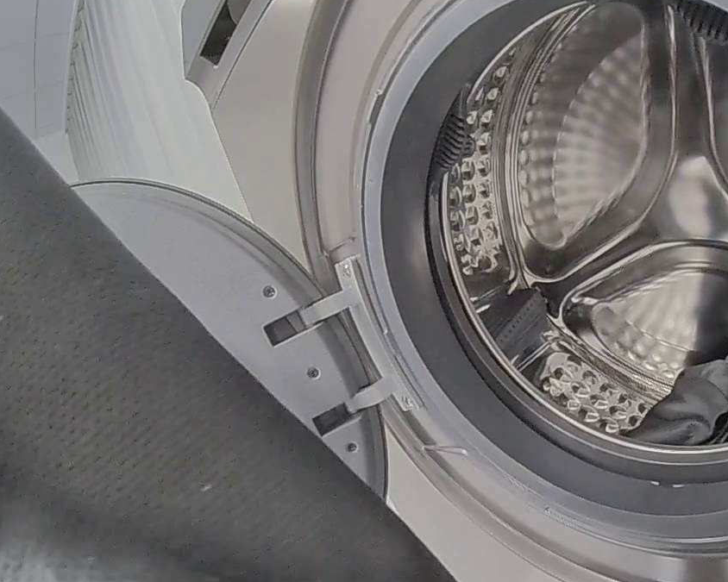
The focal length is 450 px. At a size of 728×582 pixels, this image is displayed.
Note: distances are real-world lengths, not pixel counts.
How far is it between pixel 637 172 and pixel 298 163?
0.326 metres

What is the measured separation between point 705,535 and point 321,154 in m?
0.351

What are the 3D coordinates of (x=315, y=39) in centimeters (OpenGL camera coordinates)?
(-3.7, 16.1, -28.3)

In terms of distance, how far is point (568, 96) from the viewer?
1.504 ft

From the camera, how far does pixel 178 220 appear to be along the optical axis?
0.334 m

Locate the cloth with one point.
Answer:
(150, 457)

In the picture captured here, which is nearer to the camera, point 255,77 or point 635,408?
point 255,77

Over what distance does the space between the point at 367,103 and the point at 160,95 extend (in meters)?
1.881

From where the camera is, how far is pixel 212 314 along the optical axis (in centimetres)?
33.4

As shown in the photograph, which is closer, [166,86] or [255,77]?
[255,77]

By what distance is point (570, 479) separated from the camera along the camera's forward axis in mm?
267

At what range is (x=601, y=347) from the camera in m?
0.504

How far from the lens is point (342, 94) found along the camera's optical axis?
0.293 meters

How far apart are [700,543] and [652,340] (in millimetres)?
333

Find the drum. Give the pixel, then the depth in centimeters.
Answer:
(636, 180), 40.4 centimeters

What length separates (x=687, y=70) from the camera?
0.332 metres

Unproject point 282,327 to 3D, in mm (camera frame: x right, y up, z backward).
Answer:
(-60, -25, -335)

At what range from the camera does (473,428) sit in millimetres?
306
